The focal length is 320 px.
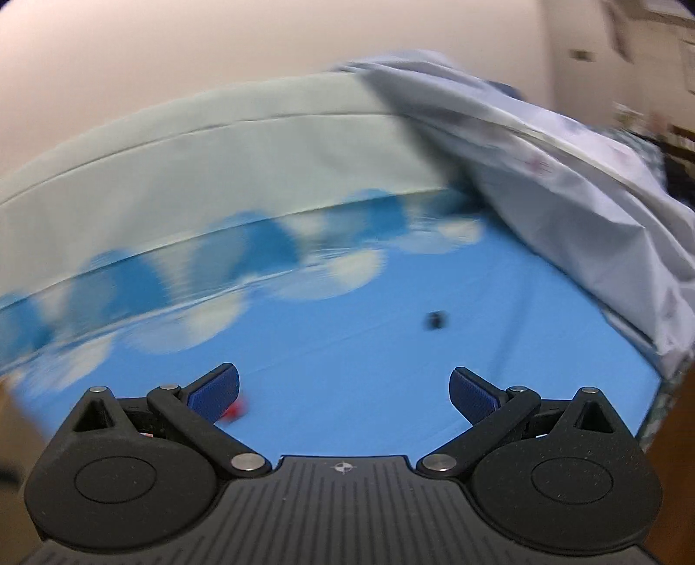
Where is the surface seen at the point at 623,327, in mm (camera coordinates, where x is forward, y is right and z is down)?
(363, 432, 56)

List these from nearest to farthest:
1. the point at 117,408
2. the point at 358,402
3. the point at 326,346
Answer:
the point at 117,408 → the point at 358,402 → the point at 326,346

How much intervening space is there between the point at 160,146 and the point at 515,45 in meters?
1.397

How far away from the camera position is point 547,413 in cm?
7.5

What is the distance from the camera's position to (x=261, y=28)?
2.001 ft

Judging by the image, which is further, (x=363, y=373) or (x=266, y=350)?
(x=266, y=350)

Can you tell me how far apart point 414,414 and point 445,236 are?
509mm

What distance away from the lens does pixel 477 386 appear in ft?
0.346

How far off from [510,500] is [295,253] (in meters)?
0.674

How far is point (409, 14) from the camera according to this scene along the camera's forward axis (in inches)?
29.28

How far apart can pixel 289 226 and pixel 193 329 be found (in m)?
0.289

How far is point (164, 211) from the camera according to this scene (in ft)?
1.843

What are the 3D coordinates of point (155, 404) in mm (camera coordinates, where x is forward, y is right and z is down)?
(74, -52, 31)

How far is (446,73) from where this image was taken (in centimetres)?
70.8

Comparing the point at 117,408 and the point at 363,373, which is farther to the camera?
the point at 363,373

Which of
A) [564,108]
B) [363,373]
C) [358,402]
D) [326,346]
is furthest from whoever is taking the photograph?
[564,108]

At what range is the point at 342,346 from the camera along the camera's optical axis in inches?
18.38

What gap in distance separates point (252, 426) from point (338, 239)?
472 mm

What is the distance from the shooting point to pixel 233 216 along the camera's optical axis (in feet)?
2.042

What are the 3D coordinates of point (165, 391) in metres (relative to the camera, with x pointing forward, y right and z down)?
(0.083, -0.053, 0.030)

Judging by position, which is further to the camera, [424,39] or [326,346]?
[424,39]

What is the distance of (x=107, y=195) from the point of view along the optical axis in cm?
50.0

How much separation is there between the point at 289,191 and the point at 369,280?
0.833 feet
